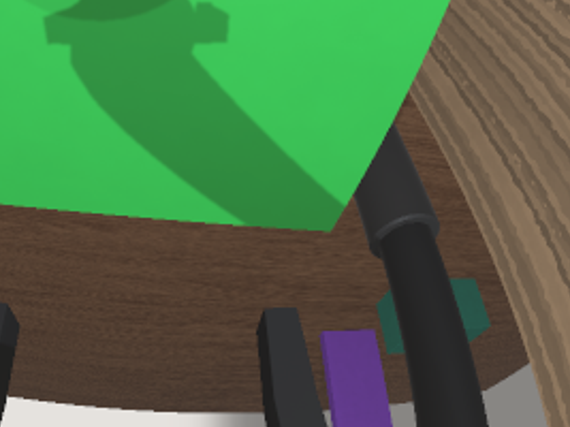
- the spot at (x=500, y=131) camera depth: 61.1 cm
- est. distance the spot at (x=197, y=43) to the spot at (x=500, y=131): 47.2 cm
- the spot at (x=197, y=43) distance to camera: 32.4 cm
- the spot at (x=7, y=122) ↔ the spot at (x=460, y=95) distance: 64.4 cm
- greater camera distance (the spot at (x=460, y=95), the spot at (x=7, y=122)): the spot at (x=460, y=95)
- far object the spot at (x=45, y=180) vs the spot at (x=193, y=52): the spot at (x=45, y=180)
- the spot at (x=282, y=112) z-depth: 39.0 cm
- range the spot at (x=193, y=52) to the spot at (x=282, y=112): 9.7 cm
